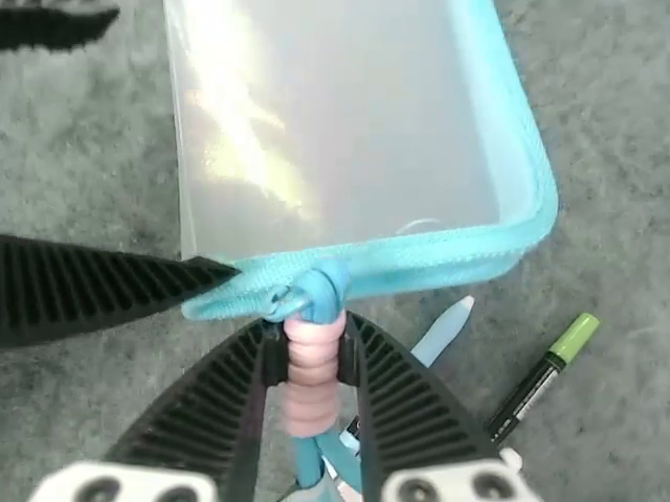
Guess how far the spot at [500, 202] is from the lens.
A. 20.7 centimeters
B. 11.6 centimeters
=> A
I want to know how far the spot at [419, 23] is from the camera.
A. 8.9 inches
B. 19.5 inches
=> A
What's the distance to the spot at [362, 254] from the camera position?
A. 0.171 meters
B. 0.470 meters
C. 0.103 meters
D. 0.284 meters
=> A
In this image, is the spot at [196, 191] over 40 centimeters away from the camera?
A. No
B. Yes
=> A
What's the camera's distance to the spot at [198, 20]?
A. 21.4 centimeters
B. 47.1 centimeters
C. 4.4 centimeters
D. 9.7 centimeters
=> A
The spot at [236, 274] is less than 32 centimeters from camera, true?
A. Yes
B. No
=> A
